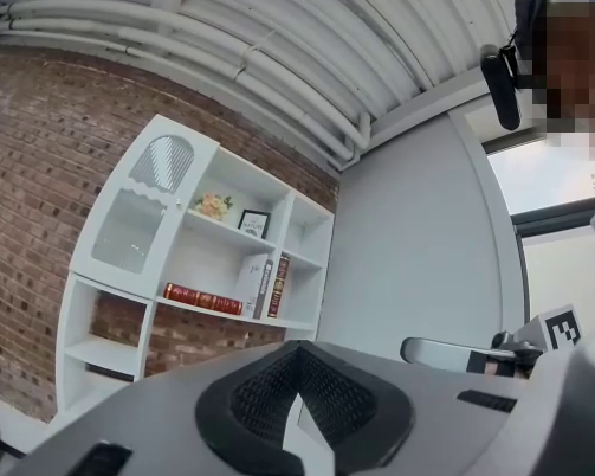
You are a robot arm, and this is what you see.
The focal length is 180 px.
(1) how far away is the surface at [319, 147] from the camera in this shot
A: 245.9cm
B: 131.5cm
C: 70.4cm
D: 459.7cm
Solution: B
(2) how far away is the surface at [231, 116] from the camera in this shot
A: 110.0cm
B: 239.6cm
Solution: A
(3) how far away is the surface at [329, 218] from the camera in this shot
A: 102.4cm
B: 57.9cm
C: 18.6cm
D: 32.8cm
Solution: A
(4) how far away is the surface at [168, 145] from the camera in this shot
A: 55.5cm
B: 83.7cm
Solution: A
(5) how far away is the surface at [322, 293] from the camera in this shot
A: 337.0cm
B: 87.0cm
C: 171.2cm
D: 44.2cm
Solution: B
(6) how far away is the surface at [292, 179] from the camera in this shot
A: 269.4cm
B: 130.1cm
C: 62.9cm
Solution: B
